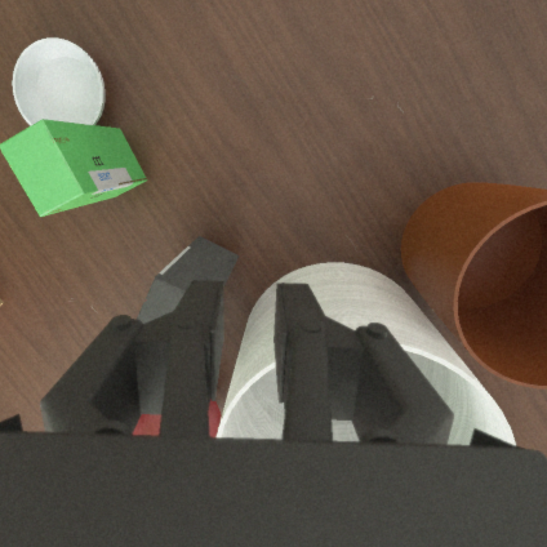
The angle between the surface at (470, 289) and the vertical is 90°.
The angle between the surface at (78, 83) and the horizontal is 0°.
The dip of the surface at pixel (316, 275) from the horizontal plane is 90°.
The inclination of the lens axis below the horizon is 71°.
